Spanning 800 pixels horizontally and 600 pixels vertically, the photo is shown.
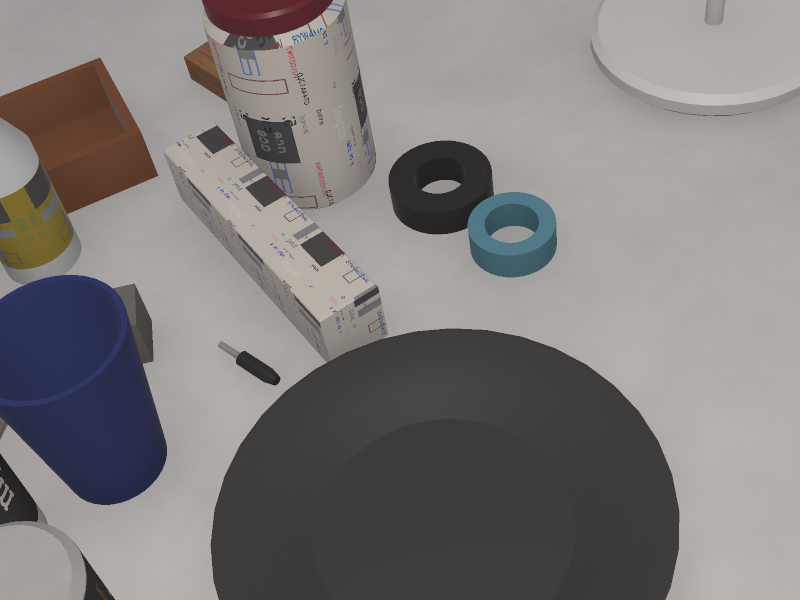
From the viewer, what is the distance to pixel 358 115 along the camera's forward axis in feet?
2.23

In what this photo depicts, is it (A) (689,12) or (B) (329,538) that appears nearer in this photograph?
(B) (329,538)

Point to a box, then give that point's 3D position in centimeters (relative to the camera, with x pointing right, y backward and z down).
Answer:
[277, 244], at (-7.0, -63.7, -3.1)

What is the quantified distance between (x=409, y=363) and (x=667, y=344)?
141mm

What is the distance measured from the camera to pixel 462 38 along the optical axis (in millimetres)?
811

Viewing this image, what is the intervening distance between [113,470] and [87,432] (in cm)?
4.1

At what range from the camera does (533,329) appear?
629 mm

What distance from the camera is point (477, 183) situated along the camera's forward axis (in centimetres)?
68.4

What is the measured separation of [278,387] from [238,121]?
165 millimetres

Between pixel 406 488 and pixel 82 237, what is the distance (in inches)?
11.60

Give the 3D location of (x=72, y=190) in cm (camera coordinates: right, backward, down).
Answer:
(-21.4, -73.2, -7.1)

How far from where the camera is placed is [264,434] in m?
0.58

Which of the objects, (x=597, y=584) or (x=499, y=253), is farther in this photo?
(x=499, y=253)

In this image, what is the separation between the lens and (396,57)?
80.6 cm

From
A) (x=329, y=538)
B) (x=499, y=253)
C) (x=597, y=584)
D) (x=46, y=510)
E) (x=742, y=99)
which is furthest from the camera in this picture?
(x=742, y=99)

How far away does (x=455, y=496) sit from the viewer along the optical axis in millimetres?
561

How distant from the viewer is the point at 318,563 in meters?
0.55

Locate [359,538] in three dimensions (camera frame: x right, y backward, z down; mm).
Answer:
(-20, -553, 117)
